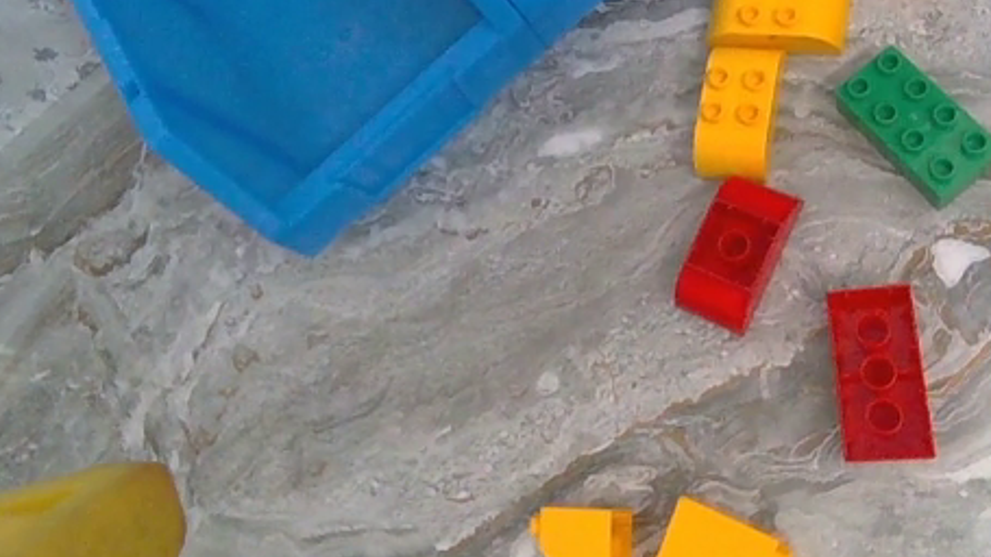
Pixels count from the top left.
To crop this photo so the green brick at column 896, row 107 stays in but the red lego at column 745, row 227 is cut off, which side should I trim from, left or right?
left

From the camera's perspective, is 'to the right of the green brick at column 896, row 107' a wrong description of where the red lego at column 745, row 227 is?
yes

